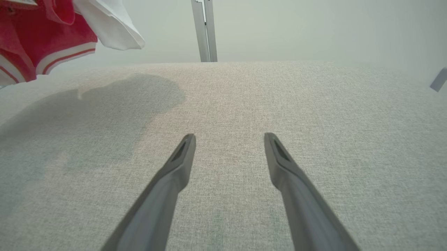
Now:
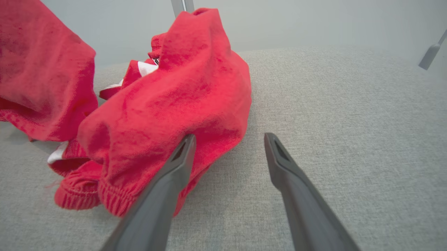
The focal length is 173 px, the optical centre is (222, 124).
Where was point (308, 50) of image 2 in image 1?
[323, 65]
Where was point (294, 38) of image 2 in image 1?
[308, 50]
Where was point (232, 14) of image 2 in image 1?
[249, 23]
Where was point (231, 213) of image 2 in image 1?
[249, 212]
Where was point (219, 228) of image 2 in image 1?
[238, 225]
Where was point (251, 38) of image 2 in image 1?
[266, 48]
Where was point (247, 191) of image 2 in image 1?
[264, 193]
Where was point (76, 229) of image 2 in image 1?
[103, 216]
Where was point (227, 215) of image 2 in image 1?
[246, 214]
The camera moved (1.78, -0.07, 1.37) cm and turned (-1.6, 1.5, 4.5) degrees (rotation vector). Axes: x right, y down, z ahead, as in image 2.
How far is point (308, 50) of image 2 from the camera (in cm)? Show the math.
In image 1: (323, 65)
Lens distortion: small
With the camera's turn undone = (323, 65) rotated by (1.6, -1.5, -4.5) degrees = (313, 53)
Disparity in x = 313 - 308 = 5 px, too small to triangulate
Depth by eye ≈ 34.4 cm
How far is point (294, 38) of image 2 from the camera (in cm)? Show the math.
In image 1: (308, 50)
Lens distortion: small
With the camera's turn undone = (308, 50) rotated by (1.6, -1.5, -4.5) degrees = (297, 39)
Disparity in x = 297 - 294 = 3 px, too small to triangulate
Depth by eye ≈ 65.9 cm
